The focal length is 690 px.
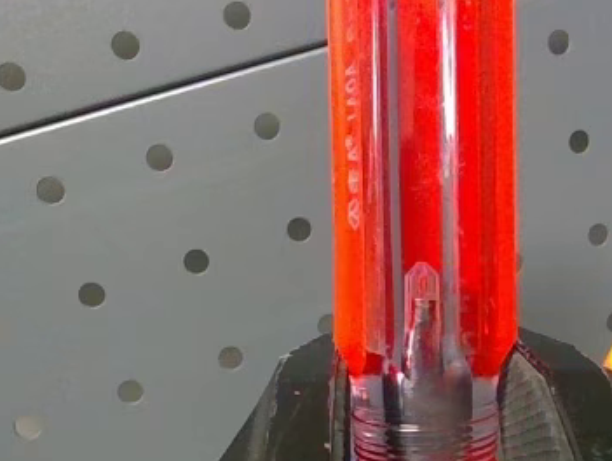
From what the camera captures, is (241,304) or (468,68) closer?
(468,68)

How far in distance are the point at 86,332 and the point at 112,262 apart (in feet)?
0.06

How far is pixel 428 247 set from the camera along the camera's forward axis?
7.8 cm

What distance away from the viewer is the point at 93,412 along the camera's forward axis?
16.3 cm

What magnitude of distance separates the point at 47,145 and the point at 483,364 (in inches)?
4.40

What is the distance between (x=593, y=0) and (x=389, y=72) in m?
0.12

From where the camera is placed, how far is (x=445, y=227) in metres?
0.08

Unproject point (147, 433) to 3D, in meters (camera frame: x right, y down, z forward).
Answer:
(-0.038, 0.049, 0.164)

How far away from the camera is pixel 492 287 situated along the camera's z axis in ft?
0.26

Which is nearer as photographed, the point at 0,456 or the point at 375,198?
the point at 375,198

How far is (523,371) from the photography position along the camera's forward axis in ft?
0.27

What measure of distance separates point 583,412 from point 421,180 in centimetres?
3.1

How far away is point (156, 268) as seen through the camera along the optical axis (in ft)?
0.53

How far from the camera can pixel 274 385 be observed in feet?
0.26

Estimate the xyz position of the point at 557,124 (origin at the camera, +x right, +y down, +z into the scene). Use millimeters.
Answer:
(62, -26, 169)

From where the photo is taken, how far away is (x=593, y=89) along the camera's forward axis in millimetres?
170

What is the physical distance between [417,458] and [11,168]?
0.371 ft

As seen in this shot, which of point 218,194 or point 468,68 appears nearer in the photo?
point 468,68

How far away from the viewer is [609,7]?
0.17 m

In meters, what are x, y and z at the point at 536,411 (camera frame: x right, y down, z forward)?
(0.027, 0.021, 0.077)

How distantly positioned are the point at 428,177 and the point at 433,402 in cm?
2.7
